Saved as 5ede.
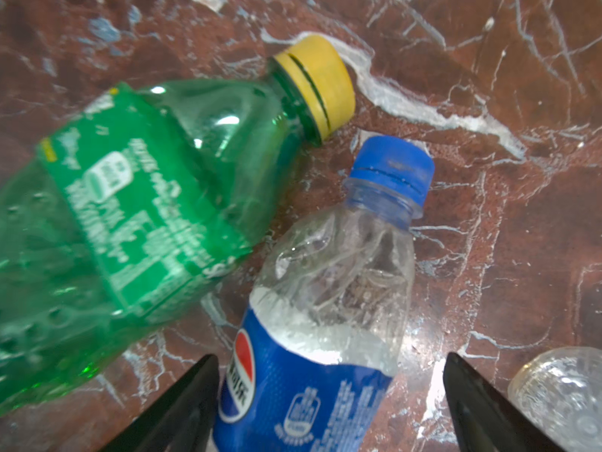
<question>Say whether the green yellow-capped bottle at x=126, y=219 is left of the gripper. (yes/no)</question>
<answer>yes</answer>
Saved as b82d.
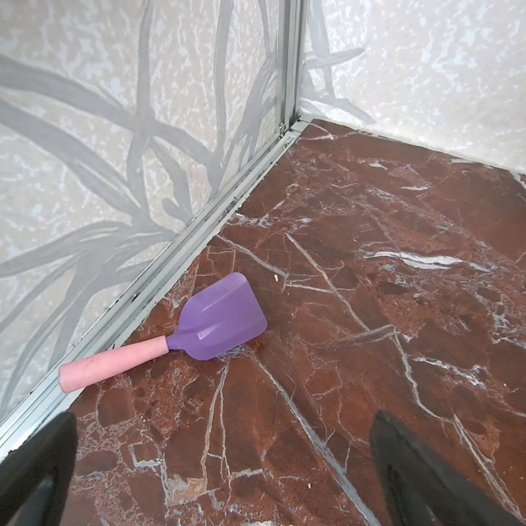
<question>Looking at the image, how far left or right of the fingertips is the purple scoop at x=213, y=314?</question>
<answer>0.006 m to the left</answer>
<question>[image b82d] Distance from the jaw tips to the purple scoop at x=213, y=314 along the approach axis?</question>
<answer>0.187 m</answer>
